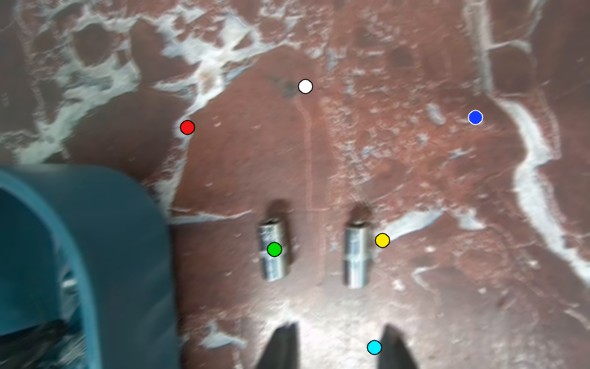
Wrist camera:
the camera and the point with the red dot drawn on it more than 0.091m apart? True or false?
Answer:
true
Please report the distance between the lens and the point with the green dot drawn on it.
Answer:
roughly 0.185m
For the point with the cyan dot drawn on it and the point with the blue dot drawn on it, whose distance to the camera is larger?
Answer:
the point with the cyan dot drawn on it
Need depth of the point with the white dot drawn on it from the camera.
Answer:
roughly 0.175m
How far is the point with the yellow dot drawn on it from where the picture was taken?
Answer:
roughly 0.180m
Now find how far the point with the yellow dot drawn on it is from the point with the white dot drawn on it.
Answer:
roughly 0.076m
